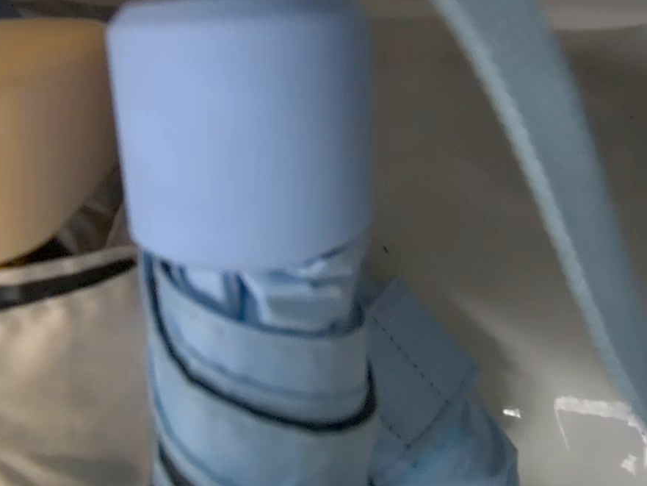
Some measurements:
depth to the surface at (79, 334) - 7cm
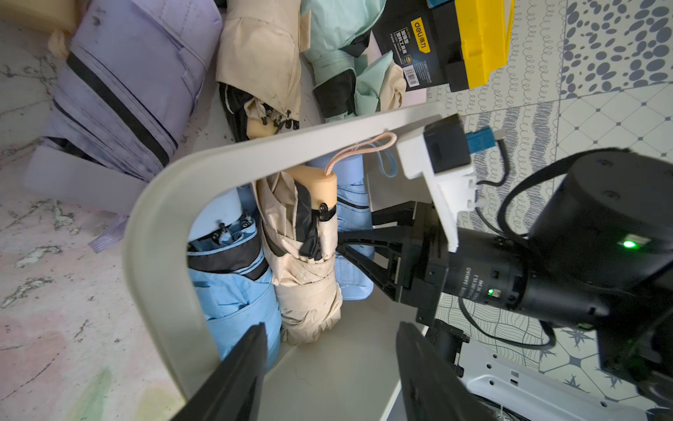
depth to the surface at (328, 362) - 23cm
